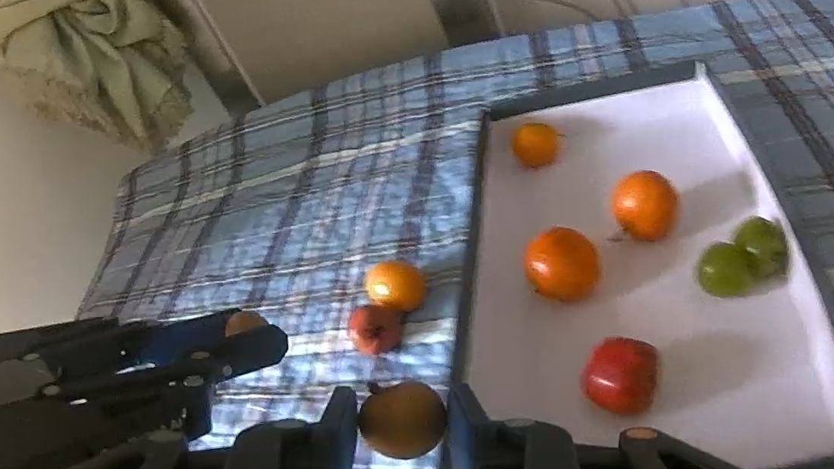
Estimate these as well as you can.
Could you say which is larger in real life, the orange fruit @ (560, 262) or the green fruit @ (725, 276)? the orange fruit
in this photo, which way does the green fruit @ (725, 276) have to slide to end up at the orange fruit @ (560, 262): right or left? left
Quick one: in the image, is the apple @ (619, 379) down or up from the green fruit @ (725, 276)? down
If the orange fruit @ (560, 262) were slid to the apple, which way would it move in the image, down or up? down
To place the apple at the horizontal centre of the image, should we move it left or right? left
